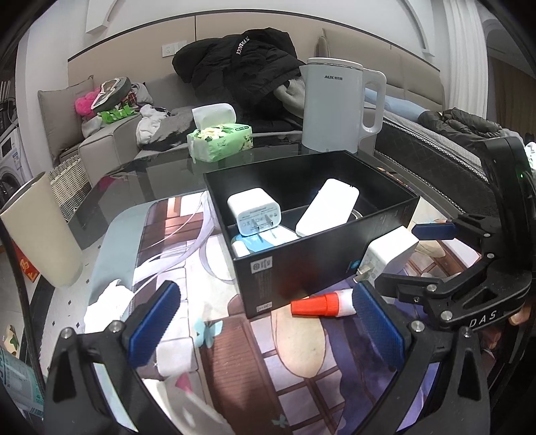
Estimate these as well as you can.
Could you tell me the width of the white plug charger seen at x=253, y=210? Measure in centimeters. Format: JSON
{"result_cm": 4.1}
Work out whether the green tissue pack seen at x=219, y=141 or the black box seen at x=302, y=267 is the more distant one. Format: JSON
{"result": "green tissue pack"}
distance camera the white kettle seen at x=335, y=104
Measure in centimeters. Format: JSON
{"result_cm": 37.1}
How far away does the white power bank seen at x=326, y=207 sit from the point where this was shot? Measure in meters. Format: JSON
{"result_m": 0.195}
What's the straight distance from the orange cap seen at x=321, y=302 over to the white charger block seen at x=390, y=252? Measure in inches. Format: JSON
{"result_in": 2.7}
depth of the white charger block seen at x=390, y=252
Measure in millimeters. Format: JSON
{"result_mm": 143}
